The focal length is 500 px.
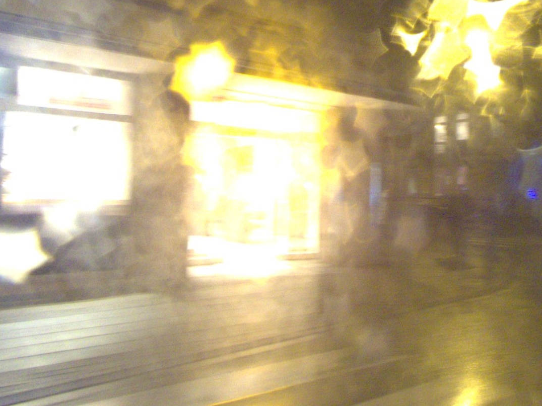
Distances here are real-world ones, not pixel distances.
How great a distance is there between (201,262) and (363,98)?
4.02 metres

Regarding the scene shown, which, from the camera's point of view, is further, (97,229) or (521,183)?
(521,183)

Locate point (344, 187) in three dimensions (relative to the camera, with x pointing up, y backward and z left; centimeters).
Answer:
(28, -955, -144)

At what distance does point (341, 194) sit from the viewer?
951cm

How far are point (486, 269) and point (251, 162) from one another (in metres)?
10.4

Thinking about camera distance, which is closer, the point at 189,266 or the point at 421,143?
the point at 189,266

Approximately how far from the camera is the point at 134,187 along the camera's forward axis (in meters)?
7.41

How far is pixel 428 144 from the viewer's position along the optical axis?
36032 millimetres

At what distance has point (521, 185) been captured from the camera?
2445cm

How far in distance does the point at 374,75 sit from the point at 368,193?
3.43 metres

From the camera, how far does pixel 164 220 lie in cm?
765

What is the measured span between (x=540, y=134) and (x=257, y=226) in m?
23.1

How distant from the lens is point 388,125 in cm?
1223

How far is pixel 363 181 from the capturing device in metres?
9.80

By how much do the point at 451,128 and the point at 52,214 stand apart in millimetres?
31945

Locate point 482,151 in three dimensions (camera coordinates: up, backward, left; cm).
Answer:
(326, -3199, -1397)

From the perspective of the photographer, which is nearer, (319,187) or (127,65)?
(127,65)

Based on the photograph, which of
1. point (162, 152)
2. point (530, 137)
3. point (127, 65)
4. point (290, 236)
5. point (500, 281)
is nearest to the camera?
point (127, 65)

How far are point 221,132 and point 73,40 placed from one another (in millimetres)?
3306

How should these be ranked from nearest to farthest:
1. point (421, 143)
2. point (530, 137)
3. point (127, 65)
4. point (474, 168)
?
point (127, 65) < point (530, 137) < point (474, 168) < point (421, 143)

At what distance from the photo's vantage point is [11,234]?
6.63m

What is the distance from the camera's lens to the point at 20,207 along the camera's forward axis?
6668 millimetres

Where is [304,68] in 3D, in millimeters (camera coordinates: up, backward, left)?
(2415, -9154, -632)
